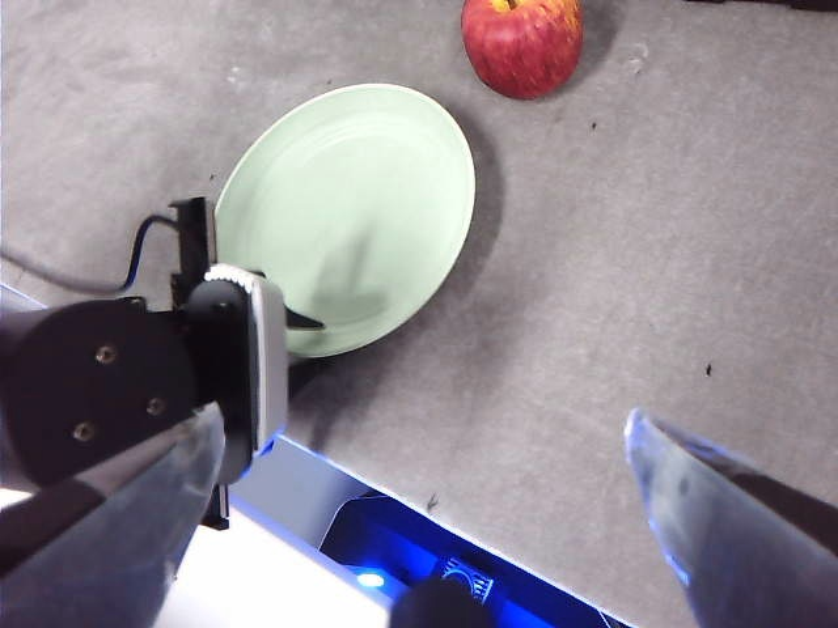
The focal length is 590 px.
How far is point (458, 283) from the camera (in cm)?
37.0
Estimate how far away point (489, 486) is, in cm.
32.3
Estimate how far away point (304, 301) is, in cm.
40.8
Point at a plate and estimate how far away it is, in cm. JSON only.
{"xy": [354, 196], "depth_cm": 42.2}
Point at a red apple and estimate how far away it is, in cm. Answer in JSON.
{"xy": [521, 42], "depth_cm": 33.9}
